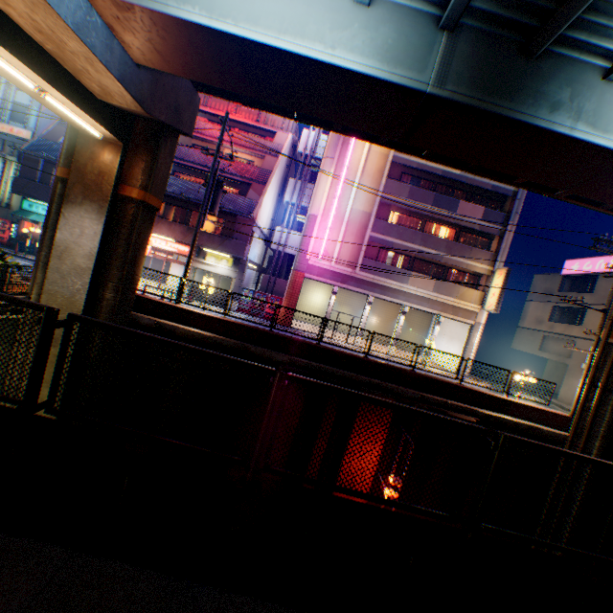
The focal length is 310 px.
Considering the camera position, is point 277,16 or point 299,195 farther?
point 299,195

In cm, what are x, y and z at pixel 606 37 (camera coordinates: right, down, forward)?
(567, -507, 579)

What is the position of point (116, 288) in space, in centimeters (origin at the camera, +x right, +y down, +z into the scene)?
(-696, -65, 1123)

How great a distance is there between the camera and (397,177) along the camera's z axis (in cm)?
2483

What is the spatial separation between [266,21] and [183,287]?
1068cm

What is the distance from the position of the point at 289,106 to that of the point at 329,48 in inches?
83.5

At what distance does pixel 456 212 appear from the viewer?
934 inches

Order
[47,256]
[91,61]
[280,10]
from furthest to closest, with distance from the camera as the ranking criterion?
1. [47,256]
2. [91,61]
3. [280,10]

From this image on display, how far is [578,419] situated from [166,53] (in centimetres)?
1866

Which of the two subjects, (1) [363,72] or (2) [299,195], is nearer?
(1) [363,72]

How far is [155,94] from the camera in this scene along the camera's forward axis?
9.10m

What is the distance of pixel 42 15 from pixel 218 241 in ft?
56.5

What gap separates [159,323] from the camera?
13375 millimetres

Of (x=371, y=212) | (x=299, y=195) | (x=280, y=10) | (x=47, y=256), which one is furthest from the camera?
(x=299, y=195)

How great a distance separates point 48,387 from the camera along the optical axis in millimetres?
10961

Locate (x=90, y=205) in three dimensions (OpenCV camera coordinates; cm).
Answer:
(-747, -350, 1060)

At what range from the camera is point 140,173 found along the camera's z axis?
429 inches

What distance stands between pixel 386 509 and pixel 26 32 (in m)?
11.2

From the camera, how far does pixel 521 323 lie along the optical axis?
33.6m

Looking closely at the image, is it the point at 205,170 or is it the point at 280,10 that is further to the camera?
the point at 205,170

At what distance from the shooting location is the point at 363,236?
24.0m

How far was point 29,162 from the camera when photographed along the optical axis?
22.7 metres

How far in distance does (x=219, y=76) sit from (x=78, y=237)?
732cm
